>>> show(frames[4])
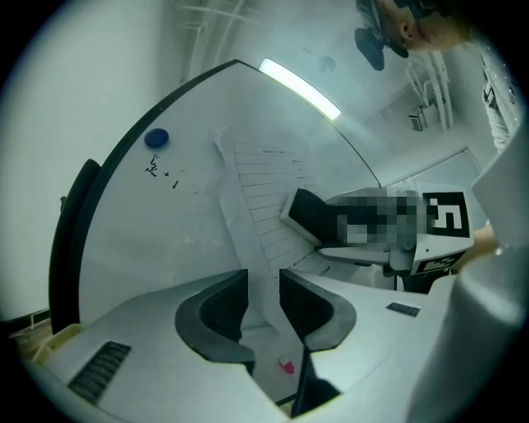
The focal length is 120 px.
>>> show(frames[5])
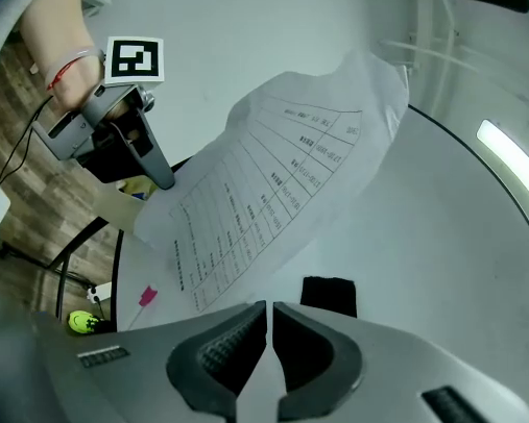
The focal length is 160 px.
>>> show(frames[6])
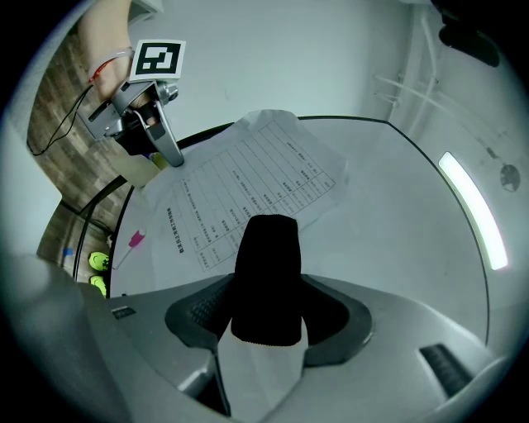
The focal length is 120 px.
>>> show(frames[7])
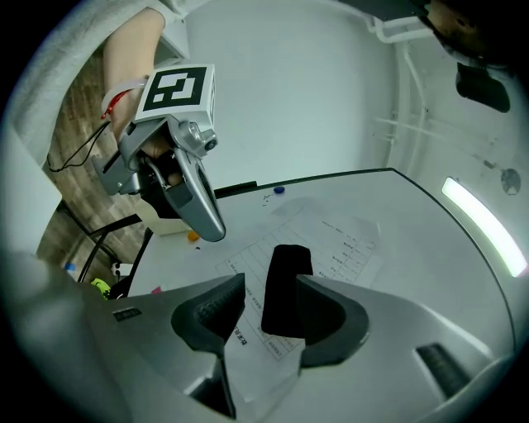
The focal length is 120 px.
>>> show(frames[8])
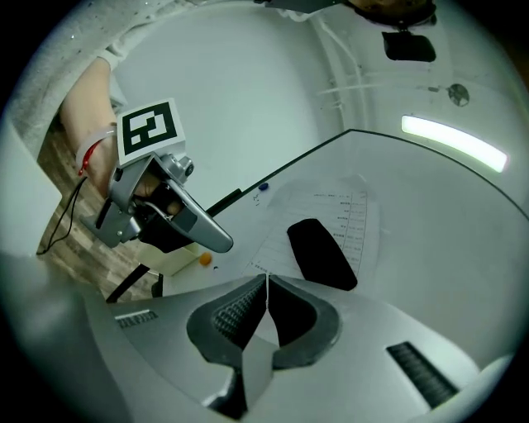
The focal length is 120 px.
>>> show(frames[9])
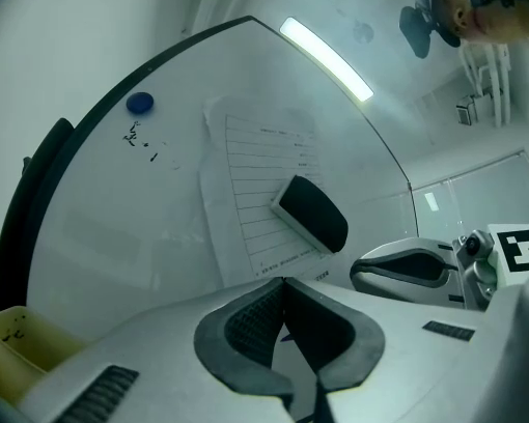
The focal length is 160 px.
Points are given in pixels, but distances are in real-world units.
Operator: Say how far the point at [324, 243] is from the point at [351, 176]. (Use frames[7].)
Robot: approx 0.284 meters
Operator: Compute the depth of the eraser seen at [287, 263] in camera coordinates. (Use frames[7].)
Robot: That's 0.171 meters.
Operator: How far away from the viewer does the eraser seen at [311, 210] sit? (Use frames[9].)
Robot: It's about 0.178 meters away.
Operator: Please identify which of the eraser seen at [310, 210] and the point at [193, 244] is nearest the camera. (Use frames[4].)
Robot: Going with the point at [193, 244].
